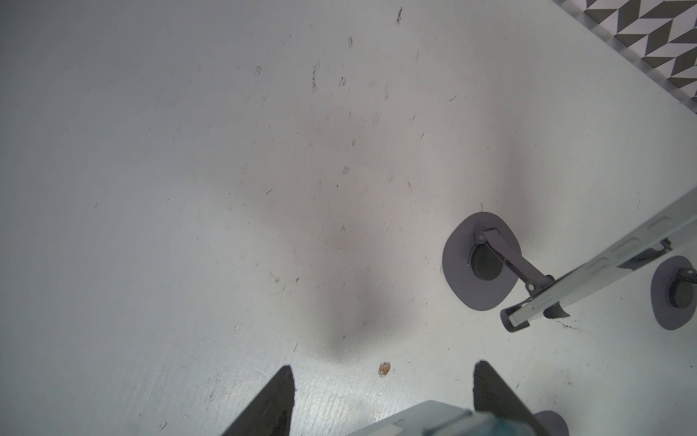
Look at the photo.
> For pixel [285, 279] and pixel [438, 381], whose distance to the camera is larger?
pixel [438, 381]
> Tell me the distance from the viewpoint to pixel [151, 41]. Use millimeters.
170
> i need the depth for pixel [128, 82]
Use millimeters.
167
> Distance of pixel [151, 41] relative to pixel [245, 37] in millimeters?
61
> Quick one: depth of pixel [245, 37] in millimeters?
184
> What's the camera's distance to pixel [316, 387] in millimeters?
199
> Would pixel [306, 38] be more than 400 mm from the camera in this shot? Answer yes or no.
No.
